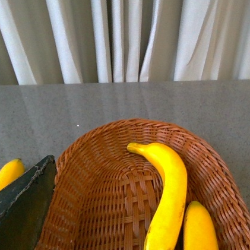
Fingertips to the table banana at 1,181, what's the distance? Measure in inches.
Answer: 12.5 in
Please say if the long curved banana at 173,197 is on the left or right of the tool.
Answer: right
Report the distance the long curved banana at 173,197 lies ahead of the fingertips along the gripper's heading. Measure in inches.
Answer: 4.7 in
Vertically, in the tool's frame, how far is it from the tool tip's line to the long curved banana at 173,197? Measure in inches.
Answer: 6.6 in down
